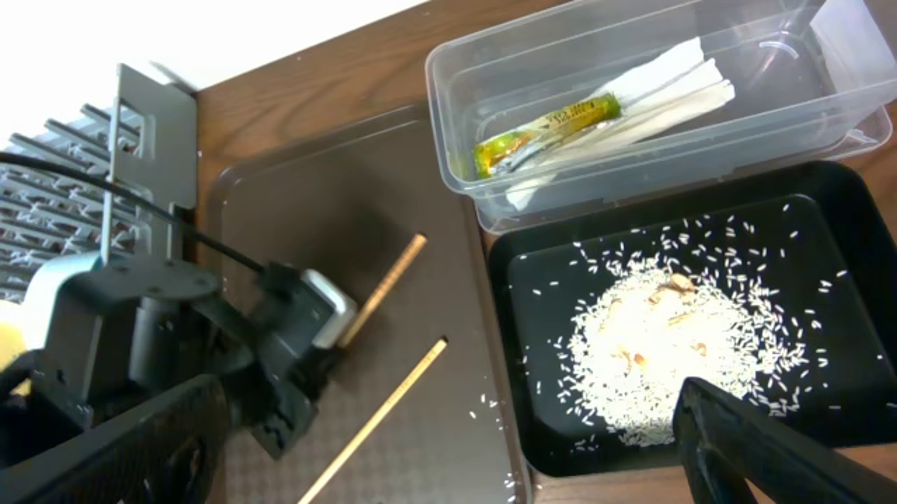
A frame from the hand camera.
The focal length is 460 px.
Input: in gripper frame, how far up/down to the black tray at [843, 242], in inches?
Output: down by 2.5 inches
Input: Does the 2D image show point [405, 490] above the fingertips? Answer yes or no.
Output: no
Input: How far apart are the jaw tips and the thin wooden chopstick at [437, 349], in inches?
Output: 12.2 inches
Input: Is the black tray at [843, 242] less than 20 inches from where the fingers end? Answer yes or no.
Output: yes
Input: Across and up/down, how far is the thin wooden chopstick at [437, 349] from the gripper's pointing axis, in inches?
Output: left by 0.3 inches and down by 6.9 inches
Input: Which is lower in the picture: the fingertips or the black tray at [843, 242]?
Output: the fingertips
